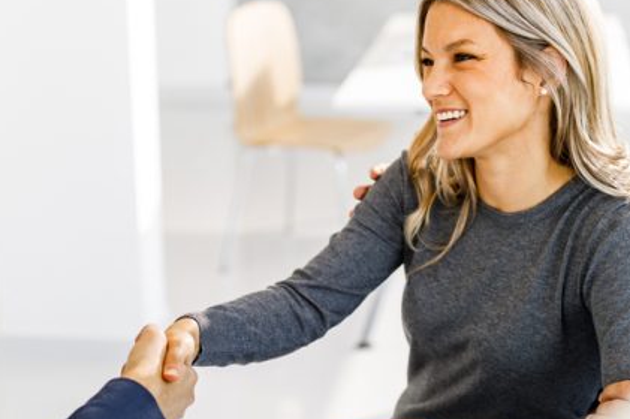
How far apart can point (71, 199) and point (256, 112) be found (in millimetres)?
954

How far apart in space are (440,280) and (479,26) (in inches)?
14.5

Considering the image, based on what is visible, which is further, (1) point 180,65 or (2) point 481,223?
(1) point 180,65

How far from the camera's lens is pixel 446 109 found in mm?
1928

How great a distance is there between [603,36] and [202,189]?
385 centimetres

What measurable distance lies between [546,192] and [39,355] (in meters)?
2.35

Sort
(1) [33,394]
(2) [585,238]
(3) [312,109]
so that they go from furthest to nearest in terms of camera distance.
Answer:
(3) [312,109]
(1) [33,394]
(2) [585,238]

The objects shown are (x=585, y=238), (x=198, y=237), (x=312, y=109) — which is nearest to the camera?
(x=585, y=238)

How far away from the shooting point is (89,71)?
3744mm

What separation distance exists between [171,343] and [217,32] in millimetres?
5442

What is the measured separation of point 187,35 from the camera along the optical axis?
713 cm

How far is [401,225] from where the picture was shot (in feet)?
6.95

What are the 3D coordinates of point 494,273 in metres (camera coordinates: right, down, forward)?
(0.25, 0.09, 1.95)

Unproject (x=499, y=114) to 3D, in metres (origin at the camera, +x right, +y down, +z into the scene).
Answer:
(0.25, -0.13, 1.91)

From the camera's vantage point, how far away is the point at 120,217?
3832 millimetres

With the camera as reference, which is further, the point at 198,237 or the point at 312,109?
the point at 312,109

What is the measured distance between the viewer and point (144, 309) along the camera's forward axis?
3893 mm

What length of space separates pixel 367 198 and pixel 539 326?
0.38 meters

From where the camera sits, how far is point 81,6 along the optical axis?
371 cm

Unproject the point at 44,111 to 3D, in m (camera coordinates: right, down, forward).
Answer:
(-0.75, -0.27, 3.79)

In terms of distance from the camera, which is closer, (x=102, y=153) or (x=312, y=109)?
(x=102, y=153)

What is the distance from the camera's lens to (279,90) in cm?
478

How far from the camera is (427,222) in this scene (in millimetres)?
2053
